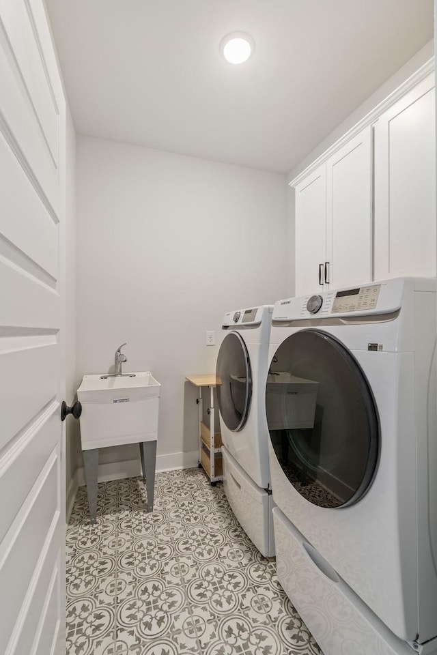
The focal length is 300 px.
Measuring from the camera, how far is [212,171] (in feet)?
8.60

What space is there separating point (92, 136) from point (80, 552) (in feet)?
9.04

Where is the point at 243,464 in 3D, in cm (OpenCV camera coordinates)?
(13, 74, 160)

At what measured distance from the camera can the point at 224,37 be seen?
4.96 ft

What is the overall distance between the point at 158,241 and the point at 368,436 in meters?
2.15

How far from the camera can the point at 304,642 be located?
1.11 m

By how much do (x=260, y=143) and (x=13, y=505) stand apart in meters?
2.67

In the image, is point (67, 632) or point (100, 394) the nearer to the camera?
point (67, 632)

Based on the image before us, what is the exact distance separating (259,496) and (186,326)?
1460 millimetres

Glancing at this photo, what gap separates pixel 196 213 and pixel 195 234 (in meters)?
0.18

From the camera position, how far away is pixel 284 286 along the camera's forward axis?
2.89m

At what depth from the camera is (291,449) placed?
114 centimetres

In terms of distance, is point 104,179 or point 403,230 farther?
point 104,179

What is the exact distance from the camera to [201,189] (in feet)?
8.48

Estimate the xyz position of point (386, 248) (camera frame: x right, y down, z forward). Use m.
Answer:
(0.70, -0.33, 1.24)

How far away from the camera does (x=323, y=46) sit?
1.55 meters

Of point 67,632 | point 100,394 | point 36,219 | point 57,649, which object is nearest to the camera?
point 36,219

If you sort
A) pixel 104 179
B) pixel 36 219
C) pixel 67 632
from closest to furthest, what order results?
pixel 36 219 < pixel 67 632 < pixel 104 179

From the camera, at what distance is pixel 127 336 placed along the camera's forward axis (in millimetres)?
2375

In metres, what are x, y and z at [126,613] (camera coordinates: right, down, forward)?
(-0.38, 1.17, 1.22)

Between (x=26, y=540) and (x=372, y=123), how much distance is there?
183cm

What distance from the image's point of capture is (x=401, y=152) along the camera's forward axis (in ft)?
3.87

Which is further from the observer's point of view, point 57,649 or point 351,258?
point 351,258
